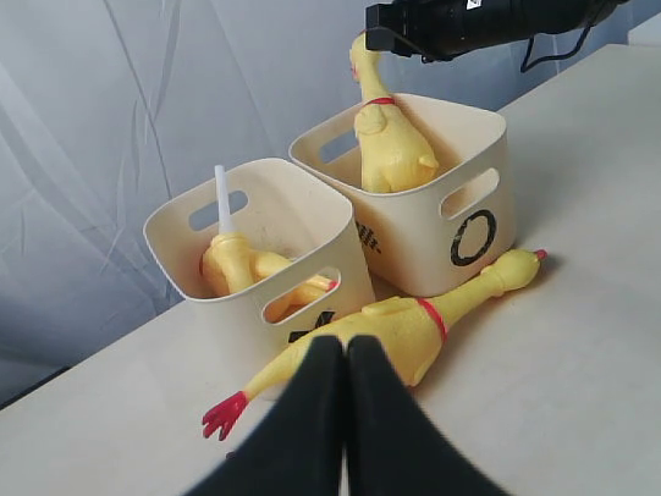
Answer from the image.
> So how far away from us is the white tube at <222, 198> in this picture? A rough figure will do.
The camera is 27 in from the white tube at <222, 198>.
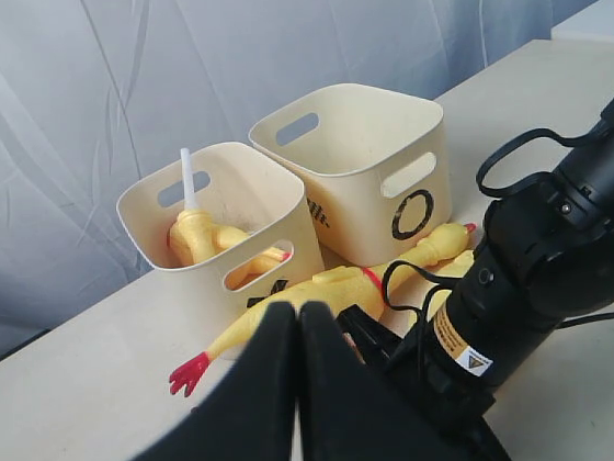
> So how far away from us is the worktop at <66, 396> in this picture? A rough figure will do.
The camera is 25 in from the worktop at <66, 396>.
